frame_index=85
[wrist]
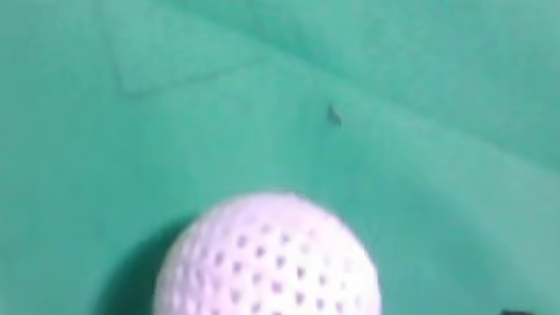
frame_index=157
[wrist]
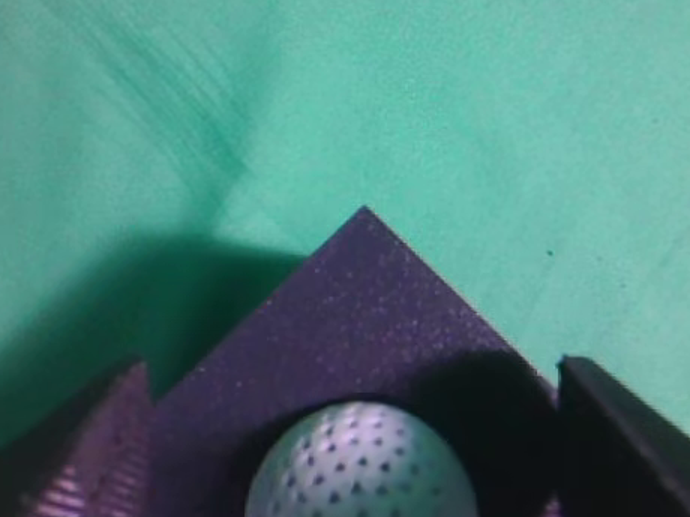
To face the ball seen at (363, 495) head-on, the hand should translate 0.2 cm right and 2.0 cm down.
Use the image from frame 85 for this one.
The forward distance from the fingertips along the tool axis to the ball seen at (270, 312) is 1.2 cm.
